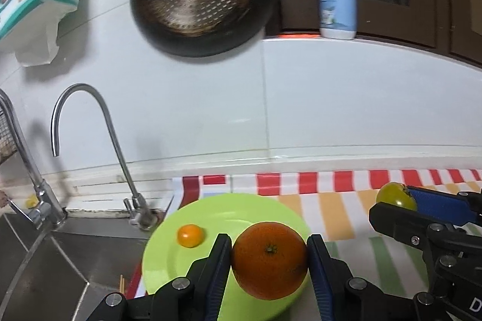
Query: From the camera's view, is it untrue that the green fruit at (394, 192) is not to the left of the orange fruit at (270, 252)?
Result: no
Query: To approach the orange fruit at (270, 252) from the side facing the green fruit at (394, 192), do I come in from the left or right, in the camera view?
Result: right
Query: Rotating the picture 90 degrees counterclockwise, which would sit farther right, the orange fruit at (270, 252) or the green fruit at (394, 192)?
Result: the orange fruit
